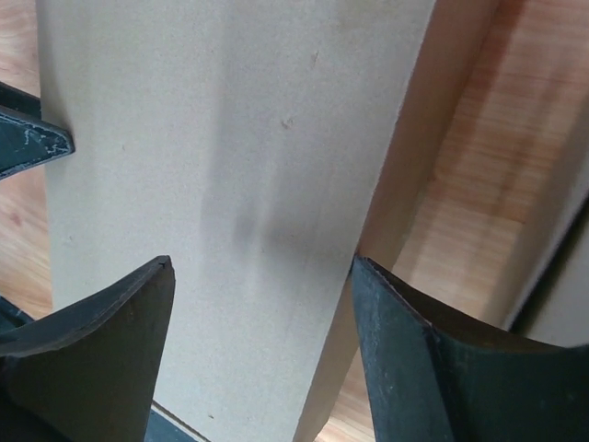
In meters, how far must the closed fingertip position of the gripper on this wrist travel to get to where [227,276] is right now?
0.03

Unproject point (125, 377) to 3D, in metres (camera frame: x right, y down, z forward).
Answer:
(-0.042, 0.038, 0.094)

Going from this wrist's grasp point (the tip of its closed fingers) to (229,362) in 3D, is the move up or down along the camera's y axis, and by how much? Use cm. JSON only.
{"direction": "down", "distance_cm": 5.2}

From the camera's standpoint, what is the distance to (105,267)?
0.703ft

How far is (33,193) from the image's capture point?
33.2 cm

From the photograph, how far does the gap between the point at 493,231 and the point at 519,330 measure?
0.208 feet

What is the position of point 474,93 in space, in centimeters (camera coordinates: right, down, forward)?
(7.4, -5.3, 16.9)

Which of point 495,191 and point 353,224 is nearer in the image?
point 353,224

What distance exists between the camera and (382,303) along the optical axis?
105 mm

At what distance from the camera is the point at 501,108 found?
167 millimetres

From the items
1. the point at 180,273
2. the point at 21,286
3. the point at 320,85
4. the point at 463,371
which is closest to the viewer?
the point at 463,371

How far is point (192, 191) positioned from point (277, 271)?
5.1cm

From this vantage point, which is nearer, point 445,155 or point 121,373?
point 121,373

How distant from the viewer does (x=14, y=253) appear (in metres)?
0.38

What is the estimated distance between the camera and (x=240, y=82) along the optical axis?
5.69 inches

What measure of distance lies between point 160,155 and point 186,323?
0.09 m

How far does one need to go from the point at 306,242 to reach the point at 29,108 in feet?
0.57

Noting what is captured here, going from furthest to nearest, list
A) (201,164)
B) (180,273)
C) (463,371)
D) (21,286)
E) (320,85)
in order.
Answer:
(21,286) → (180,273) → (201,164) → (320,85) → (463,371)

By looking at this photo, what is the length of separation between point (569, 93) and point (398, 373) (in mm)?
131

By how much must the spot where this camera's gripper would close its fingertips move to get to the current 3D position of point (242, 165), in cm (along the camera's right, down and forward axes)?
(-0.2, -3.9, 0.7)

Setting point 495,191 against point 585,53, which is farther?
point 495,191

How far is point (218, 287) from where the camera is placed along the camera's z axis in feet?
0.59

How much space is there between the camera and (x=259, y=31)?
13.6 centimetres

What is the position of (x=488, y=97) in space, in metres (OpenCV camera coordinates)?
(0.079, -0.051, 0.167)

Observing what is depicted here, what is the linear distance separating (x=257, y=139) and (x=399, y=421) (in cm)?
10.3

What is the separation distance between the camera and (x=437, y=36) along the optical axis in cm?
12.2

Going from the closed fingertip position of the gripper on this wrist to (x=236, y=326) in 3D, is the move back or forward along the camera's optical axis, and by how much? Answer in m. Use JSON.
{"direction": "forward", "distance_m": 0.033}
